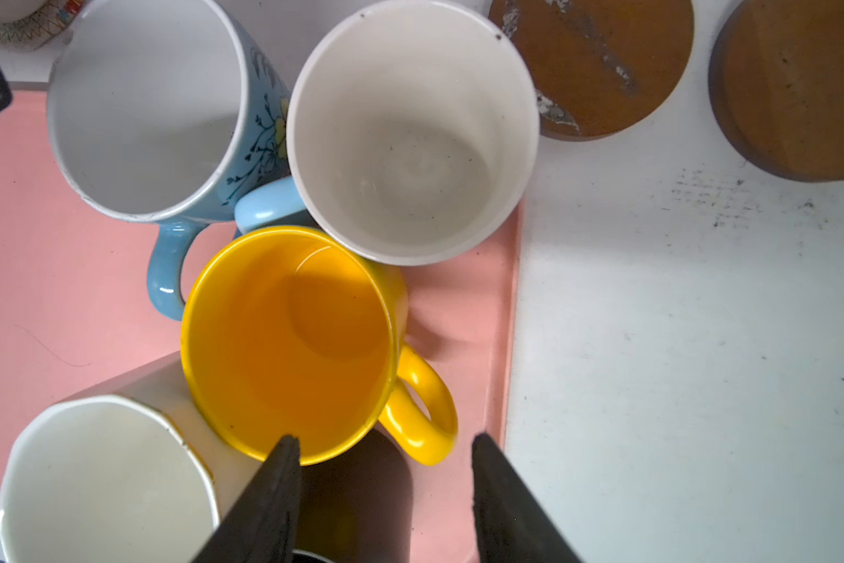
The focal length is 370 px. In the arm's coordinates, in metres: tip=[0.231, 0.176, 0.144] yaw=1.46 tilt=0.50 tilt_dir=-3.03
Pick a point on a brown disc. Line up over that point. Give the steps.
Brown disc: pixel (813, 71)
Spot straight below the gripper: (402, 383)
Offset right in the picture ≈ 0.209 m
Offset up in the picture ≈ 0.137 m
Picture right, in the arm's axes = (cos(yaw), sin(yaw)) = (cos(1.46), sin(1.46)) = (0.111, 0.994)
Picture up, in the arm's axes = (-sin(yaw), cos(yaw)) = (-0.994, 0.111)
Move = offset right · picture right + offset up · picture up = 0.209 · (0.111, 0.994) + 0.137 · (-0.994, 0.111) = (-0.113, 0.223) m
New position = tip + move = (0.231, 0.176) + (-0.113, 0.223) = (0.118, 0.399) m
Distance to move = √((-0.113)² + 0.223²) = 0.250 m
Lined up before moving (within 0.02 m)? 0.250 ≥ 0.02, so no
